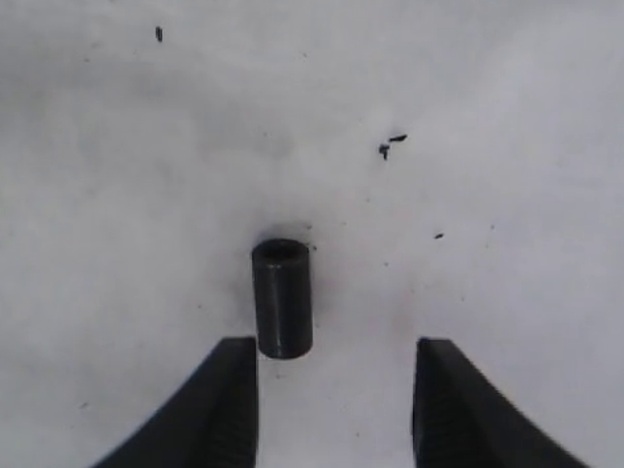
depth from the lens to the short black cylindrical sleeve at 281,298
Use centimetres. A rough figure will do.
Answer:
approximately 19 centimetres
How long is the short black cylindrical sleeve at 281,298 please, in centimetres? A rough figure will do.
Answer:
approximately 4 centimetres
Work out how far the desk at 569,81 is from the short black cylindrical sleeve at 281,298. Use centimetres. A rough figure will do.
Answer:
approximately 12 centimetres
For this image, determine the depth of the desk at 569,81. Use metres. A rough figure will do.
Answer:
approximately 0.22 metres
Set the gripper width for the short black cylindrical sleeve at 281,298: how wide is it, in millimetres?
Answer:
approximately 17 millimetres
